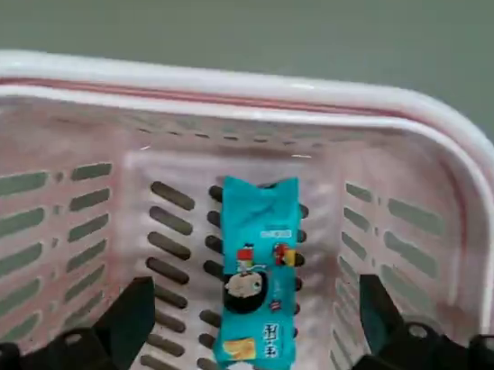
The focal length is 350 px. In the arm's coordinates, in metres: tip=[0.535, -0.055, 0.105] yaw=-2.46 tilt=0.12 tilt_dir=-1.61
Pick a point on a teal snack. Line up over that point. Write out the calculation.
Teal snack: at (260, 217)
Going straight down, the gripper lands at: (258, 239)
Error right in the image ~ 0.002 m
Error up in the image ~ 0.012 m
Image right, in the arm's axes = (cos(yaw), sin(yaw)) = (cos(-2.46), sin(-2.46)) = (-0.777, -0.630)
Image up, in the arm's axes = (-sin(yaw), cos(yaw)) = (0.630, -0.777)
Move = error right * image right + error up * image up = 0.002 * (-0.777, -0.630) + 0.012 * (0.630, -0.777) = (0.006, -0.011) m
Goal = tip + move = (0.535, -0.055) + (0.006, -0.011) = (0.541, -0.066) m
Length of the move = sqrt(0.006**2 + (-0.011)**2) = 0.013 m
Lined up already (within 0.02 m)? 0.013 < 0.02, so yes
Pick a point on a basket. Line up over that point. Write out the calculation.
Basket: at (110, 151)
Going straight down, the gripper lands at: (258, 239)
Error right in the image ~ -0.092 m
Error up in the image ~ 0.055 m
Image right, in the arm's axes = (cos(yaw), sin(yaw)) = (cos(-2.46), sin(-2.46)) = (-0.777, -0.630)
Image up, in the arm's axes = (-sin(yaw), cos(yaw)) = (0.630, -0.777)
Move = error right * image right + error up * image up = -0.092 * (-0.777, -0.630) + 0.055 * (0.630, -0.777) = (0.106, 0.015) m
Goal = tip + move = (0.535, -0.055) + (0.106, 0.015) = (0.641, -0.040) m
Length of the move = sqrt(0.106**2 + 0.015**2) = 0.107 m
Lined up already (within 0.02 m)? 0.107 >= 0.02, so no
